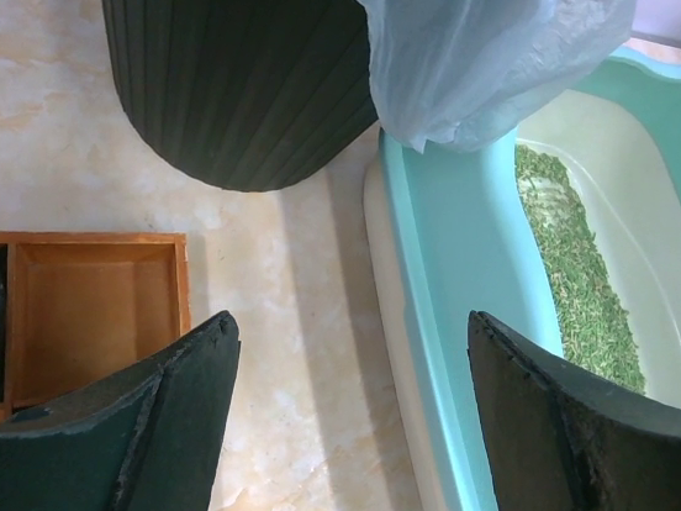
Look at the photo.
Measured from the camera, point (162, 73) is 25 centimetres away.
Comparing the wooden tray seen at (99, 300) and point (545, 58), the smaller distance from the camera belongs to point (545, 58).
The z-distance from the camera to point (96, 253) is 29 centimetres.
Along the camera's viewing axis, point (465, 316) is 28 centimetres out.
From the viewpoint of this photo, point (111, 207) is 32 centimetres away.
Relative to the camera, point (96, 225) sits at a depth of 32 centimetres.
